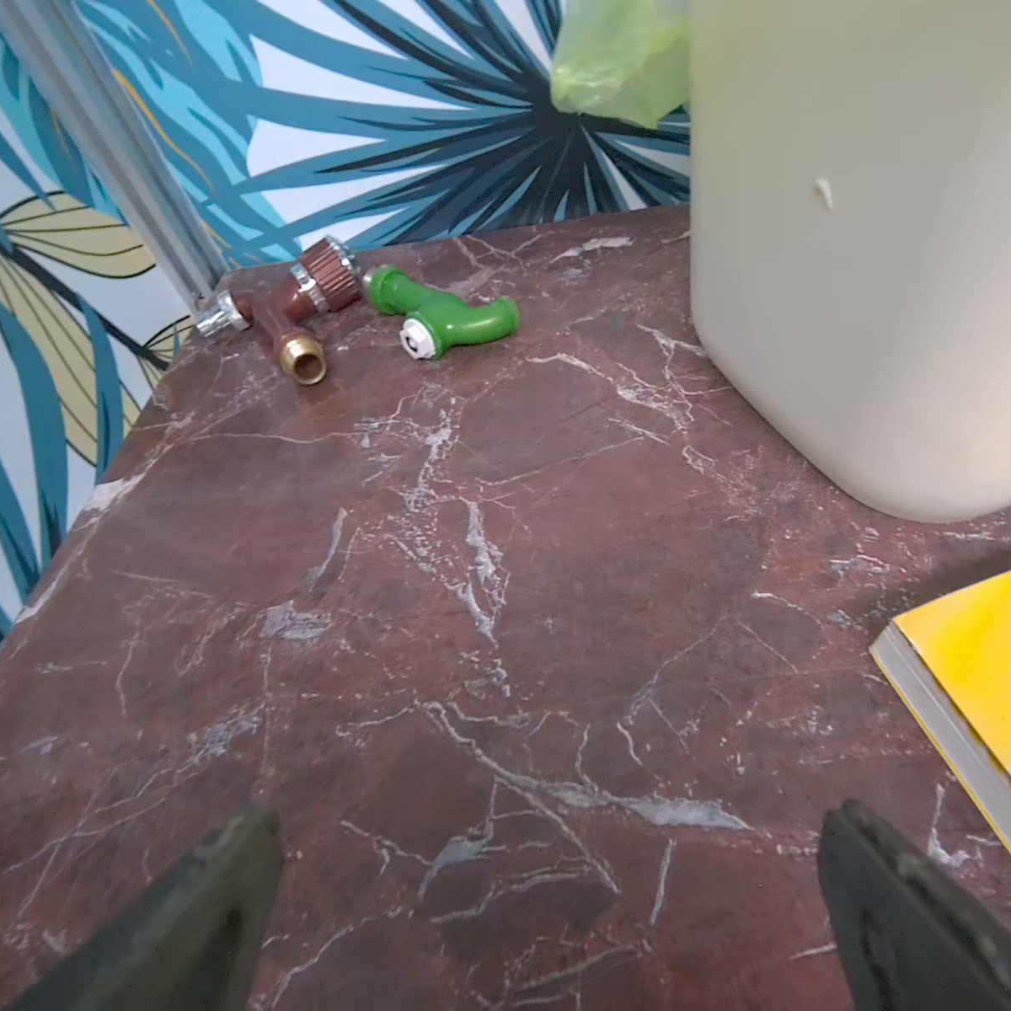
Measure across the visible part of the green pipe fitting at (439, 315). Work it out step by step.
Actual size ≈ 3.9 cm
Endpoints: (428, 359), (446, 292)
Apparent size = √((446 - 428)² + (359 - 292)²) = 69 px
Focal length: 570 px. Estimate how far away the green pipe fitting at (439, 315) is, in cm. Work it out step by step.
Distance from the camera = focal length · actual size / apparent size = 570 · 3.9 / 69 = 32.2 cm
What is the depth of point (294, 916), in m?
0.179
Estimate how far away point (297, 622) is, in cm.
24.3
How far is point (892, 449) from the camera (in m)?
0.209
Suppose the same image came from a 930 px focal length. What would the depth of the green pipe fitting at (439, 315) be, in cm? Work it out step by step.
Distance from the camera = focal length · actual size / apparent size = 930 · 3.9 / 69 = 52.6 cm
